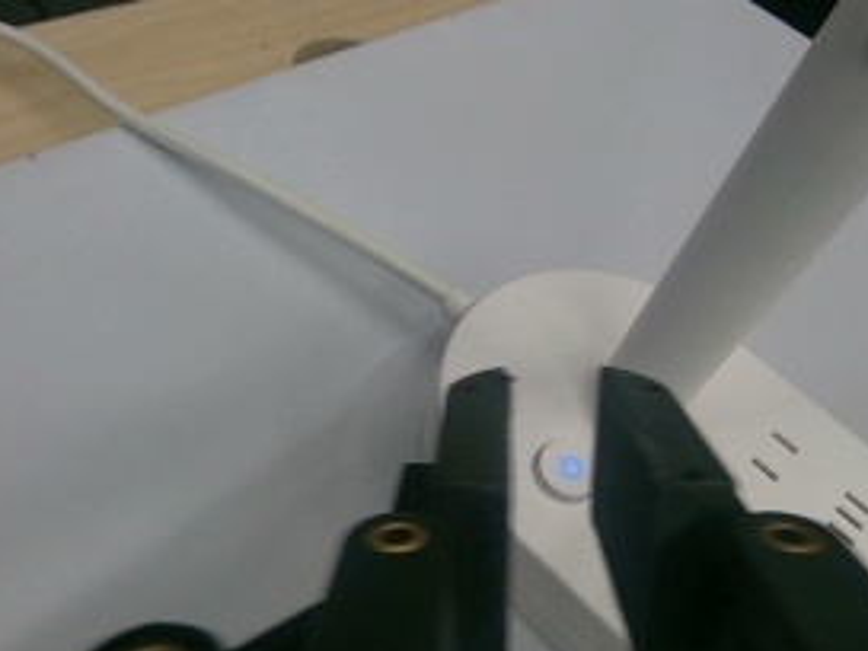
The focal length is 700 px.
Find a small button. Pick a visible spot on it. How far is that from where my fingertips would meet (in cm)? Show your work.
Where the fingertips would meet: pixel (547, 429), depth ≈ 11.4 cm
Small button: pixel (560, 461), depth ≈ 16.5 cm
Ahead = object depth - fingertip depth = 16.5 - 11.4 = 5.1 cm
Right of the fingertips ≈ 0.7 cm
Down from the fingertips ≈ 1.1 cm
Straight-line distance = √(ahead² + right² + down²) = √(5.1² + 0.7² + 1.1²) = 5.3 cm
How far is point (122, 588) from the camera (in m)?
0.16
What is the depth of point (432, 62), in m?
0.30
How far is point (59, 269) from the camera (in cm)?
20.2
